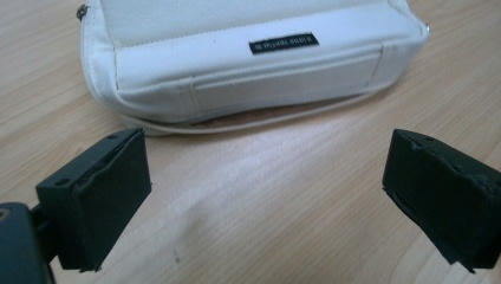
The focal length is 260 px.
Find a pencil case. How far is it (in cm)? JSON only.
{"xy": [248, 60], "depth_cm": 14.3}
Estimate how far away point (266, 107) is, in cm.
17.1
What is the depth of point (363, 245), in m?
0.148
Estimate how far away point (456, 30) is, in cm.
21.9
